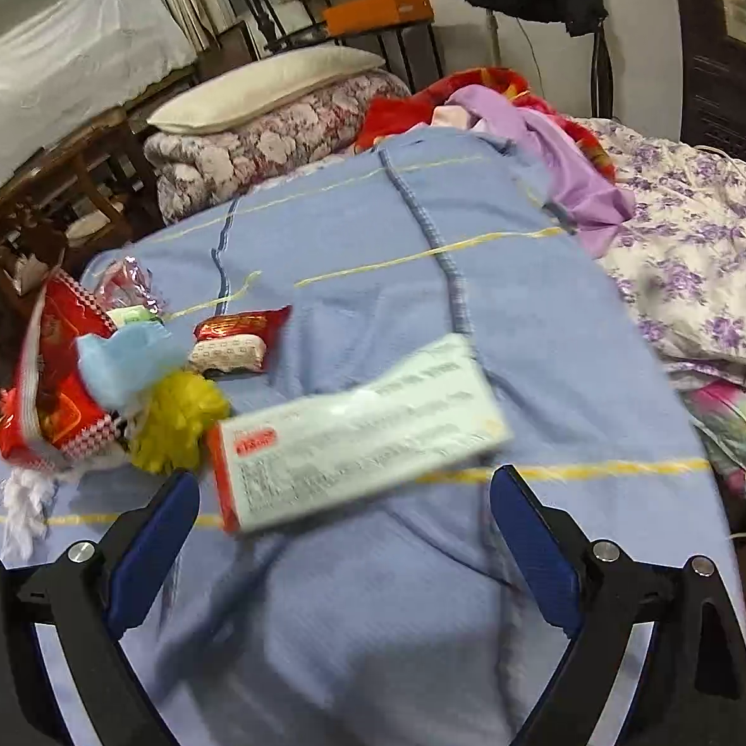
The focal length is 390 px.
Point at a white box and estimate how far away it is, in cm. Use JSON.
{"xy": [358, 434], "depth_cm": 14.0}
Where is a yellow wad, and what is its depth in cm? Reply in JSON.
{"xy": [177, 418], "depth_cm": 15.8}
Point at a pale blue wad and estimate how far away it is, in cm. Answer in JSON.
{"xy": [124, 358], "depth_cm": 13.2}
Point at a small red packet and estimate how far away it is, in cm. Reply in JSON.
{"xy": [238, 339], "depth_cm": 19.3}
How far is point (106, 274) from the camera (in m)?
0.284
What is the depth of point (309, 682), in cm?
10.1
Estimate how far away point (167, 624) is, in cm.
12.4
